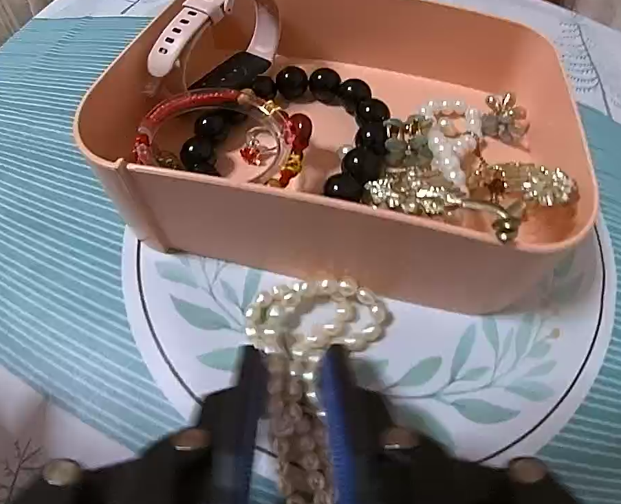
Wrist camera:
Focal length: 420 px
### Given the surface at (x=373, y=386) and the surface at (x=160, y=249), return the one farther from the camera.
surface at (x=160, y=249)

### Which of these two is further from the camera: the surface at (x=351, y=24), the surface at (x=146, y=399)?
surface at (x=351, y=24)

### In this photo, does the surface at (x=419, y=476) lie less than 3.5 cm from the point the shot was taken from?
no

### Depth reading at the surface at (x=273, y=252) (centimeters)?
13.5

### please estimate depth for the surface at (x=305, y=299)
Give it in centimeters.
14.1

